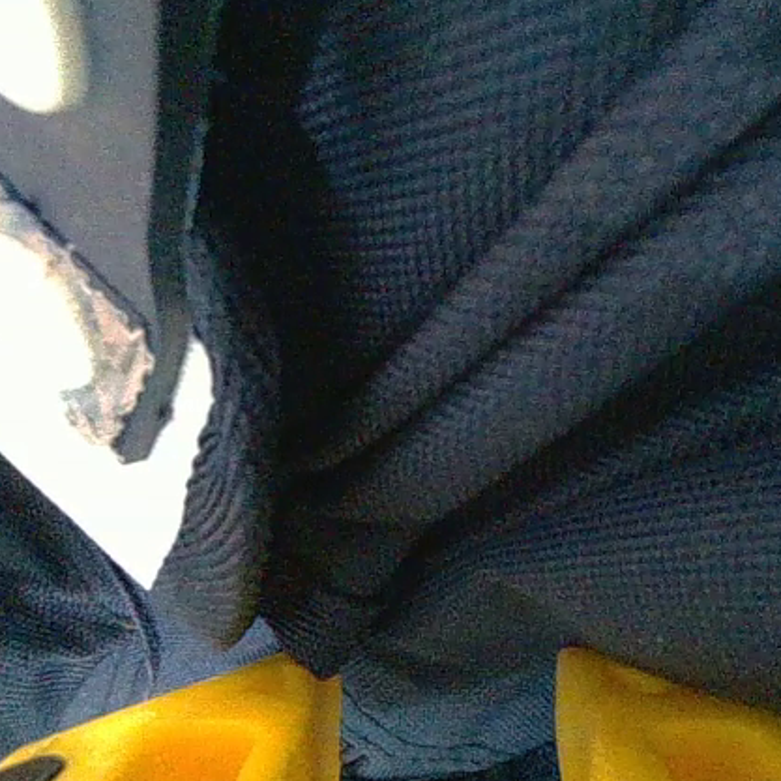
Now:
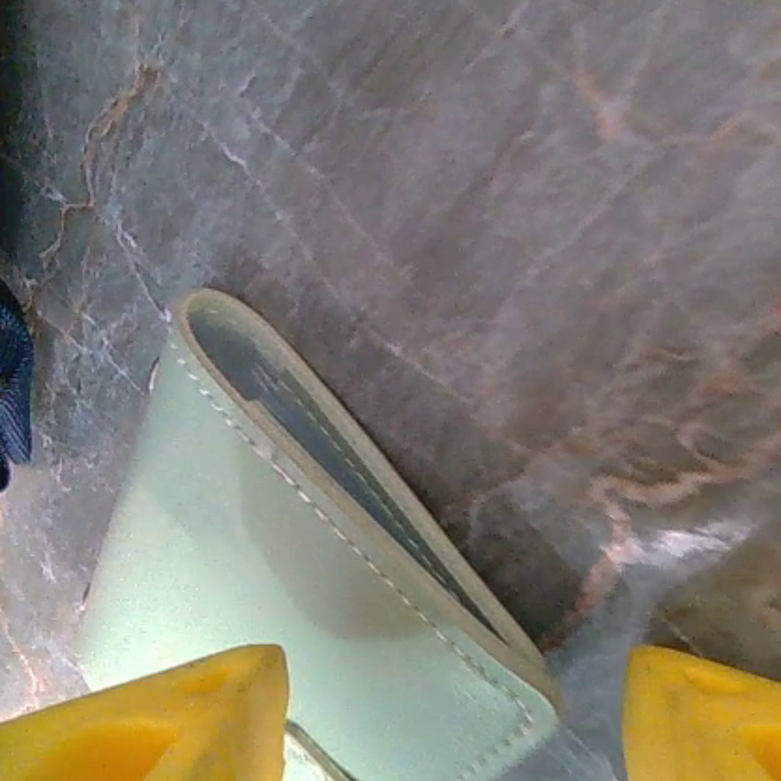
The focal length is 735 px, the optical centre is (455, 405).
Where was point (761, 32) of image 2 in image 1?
out of view
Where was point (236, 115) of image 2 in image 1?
out of view
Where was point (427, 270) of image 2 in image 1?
out of view
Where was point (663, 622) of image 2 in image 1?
moved
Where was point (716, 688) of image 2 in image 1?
on the gripper
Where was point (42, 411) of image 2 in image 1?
out of view
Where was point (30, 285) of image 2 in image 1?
out of view
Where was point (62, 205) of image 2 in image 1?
out of view
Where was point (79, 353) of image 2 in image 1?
out of view
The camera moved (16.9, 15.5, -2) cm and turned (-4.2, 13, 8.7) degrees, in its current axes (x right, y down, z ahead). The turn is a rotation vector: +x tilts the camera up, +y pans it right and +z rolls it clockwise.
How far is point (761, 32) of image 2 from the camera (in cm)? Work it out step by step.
In image 1: out of view, so can't triangulate
Estimated depth ≈ 6.2 cm
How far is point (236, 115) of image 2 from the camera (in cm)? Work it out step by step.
In image 1: out of view, so can't triangulate
Estimated depth ≈ 9.8 cm
